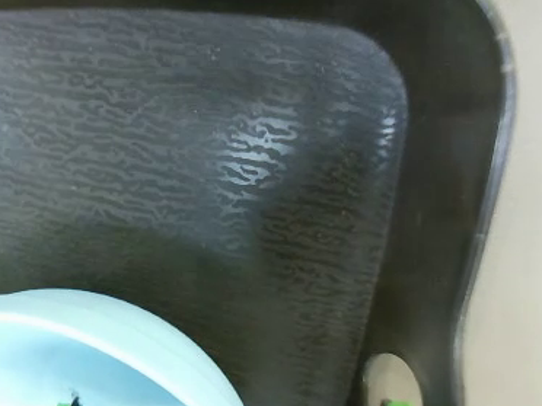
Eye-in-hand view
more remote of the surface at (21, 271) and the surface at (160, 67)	the surface at (21, 271)
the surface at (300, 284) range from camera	147mm
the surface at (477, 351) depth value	150mm
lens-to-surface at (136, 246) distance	149mm
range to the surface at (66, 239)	151mm
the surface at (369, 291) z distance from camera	146mm
